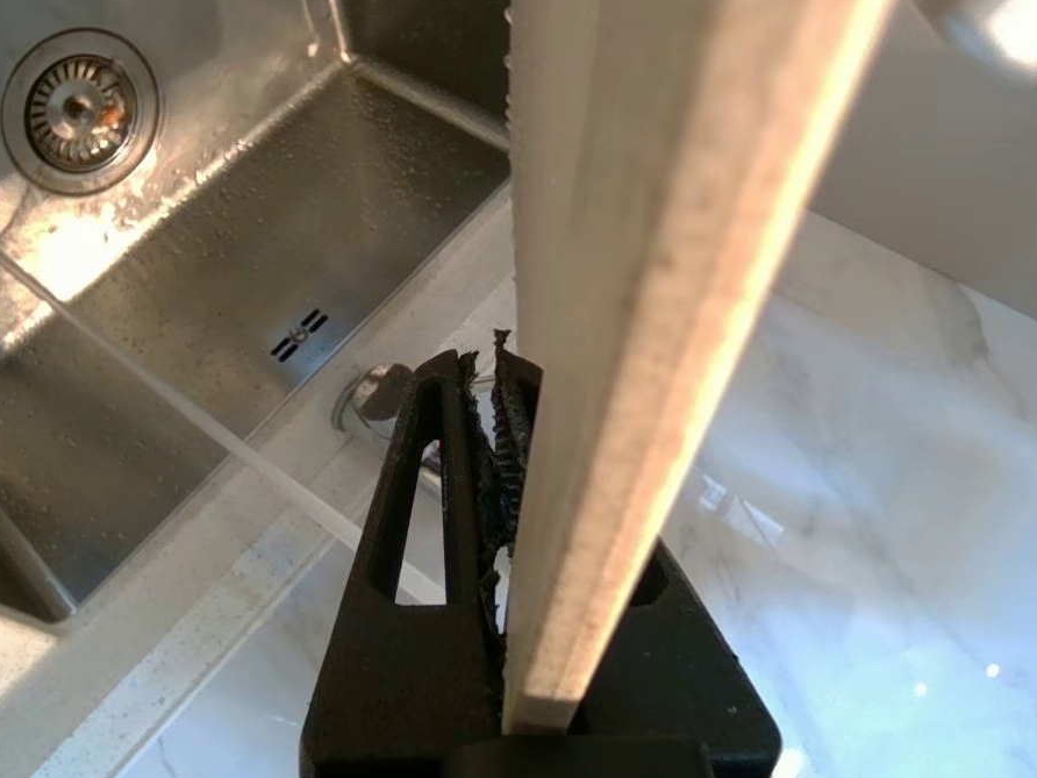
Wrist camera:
[request] How wide do my fingers need to spread to hold the drain strainer at pixel (83, 91)?
[A] 11.1 cm [B] 4.1 cm [C] 6.7 cm
[reply] [A] 11.1 cm
[request] How far does the camera sit from the drain strainer at pixel (83, 91)?
[A] 17.4 cm [B] 35.5 cm [C] 50.7 cm [D] 24.9 cm
[reply] [C] 50.7 cm
